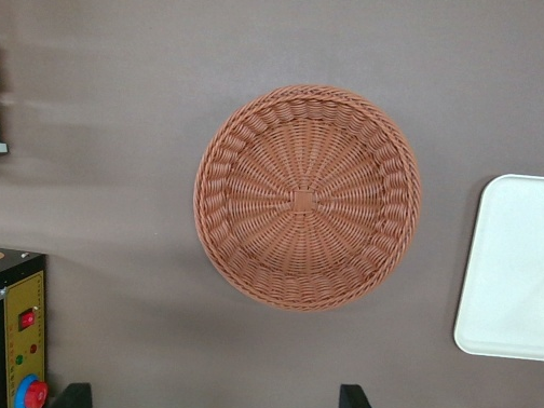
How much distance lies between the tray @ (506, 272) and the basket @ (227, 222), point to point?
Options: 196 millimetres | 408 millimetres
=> 408 millimetres
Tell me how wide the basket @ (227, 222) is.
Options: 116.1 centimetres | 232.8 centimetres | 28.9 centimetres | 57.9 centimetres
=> 28.9 centimetres
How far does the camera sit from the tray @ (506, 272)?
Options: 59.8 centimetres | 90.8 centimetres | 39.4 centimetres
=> 59.8 centimetres
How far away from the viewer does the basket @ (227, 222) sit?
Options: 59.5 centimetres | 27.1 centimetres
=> 59.5 centimetres
